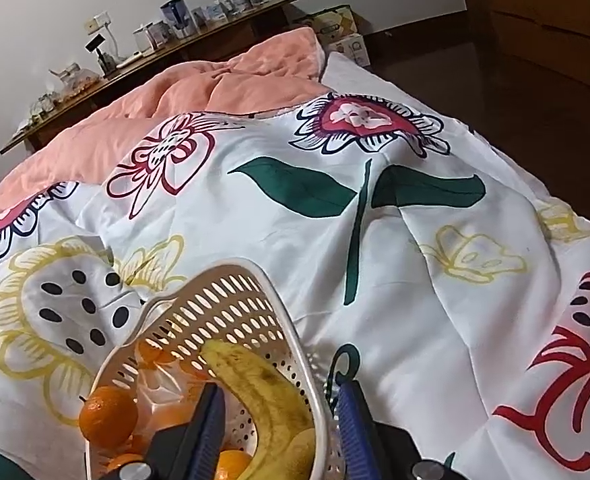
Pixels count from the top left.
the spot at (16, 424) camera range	0.201 meters
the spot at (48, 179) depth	0.898 meters
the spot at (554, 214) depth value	0.398 meters
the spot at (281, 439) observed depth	0.196 meters
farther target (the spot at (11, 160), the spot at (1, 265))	The spot at (11, 160)
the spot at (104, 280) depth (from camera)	0.380 meters
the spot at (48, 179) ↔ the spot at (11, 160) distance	2.313 meters
